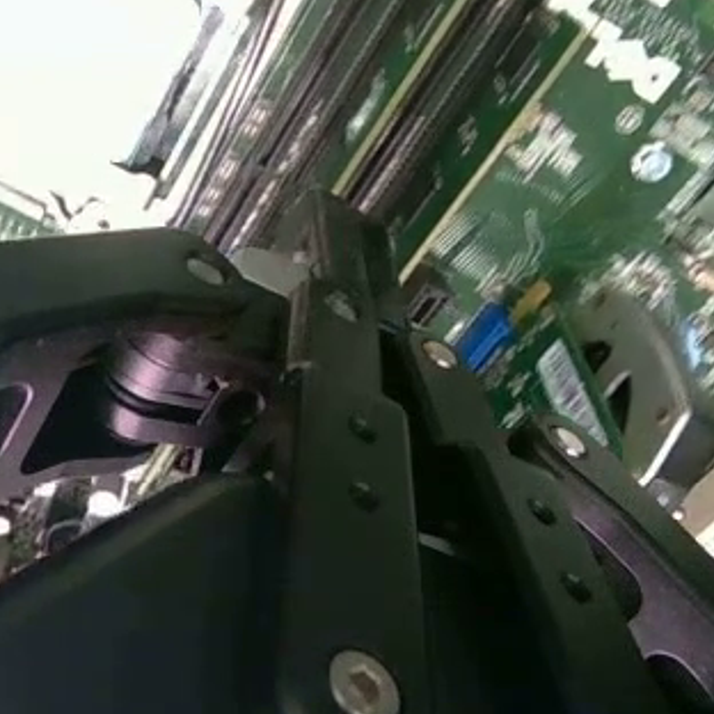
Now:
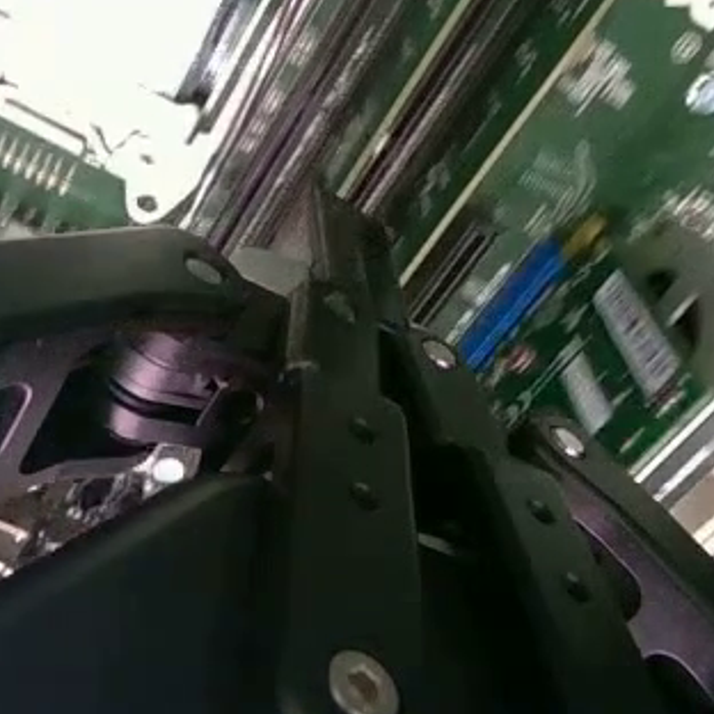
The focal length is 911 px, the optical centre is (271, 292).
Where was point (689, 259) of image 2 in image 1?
[627, 330]
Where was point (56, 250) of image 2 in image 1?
on the gripper
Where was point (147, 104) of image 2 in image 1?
[104, 173]
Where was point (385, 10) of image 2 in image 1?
[333, 85]
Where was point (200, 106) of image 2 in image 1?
[155, 174]
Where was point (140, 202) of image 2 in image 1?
hidden
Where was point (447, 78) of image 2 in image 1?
[396, 149]
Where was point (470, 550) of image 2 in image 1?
on the gripper
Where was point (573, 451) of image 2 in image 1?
on the gripper
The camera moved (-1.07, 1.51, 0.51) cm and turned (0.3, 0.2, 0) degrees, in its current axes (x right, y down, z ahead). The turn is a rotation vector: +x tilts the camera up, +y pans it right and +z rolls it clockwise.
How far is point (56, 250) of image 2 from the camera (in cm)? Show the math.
Match in image 1: it moves with the camera, so can't triangulate
Depth by eye ≈ 10.5 cm
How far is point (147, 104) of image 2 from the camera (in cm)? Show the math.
Match in image 1: (104, 173)
Lens distortion: small
Corrected for the turn = (104, 173) rotated by (-0.3, -0.2, 0) degrees = (101, 178)
Shift in y = 178 − 104 = 74 px
Pixels from centre = 178 − 292 = -114 px
Depth = (focal length × move down − pixels from centre × move ahead) ÷ shift = (911 × 1.51 − (-114) × 0.51) ÷ 74 = (1375.61 − (-58.14)) ÷ 74 = 1433.75 ÷ 74 = 19.4 cm
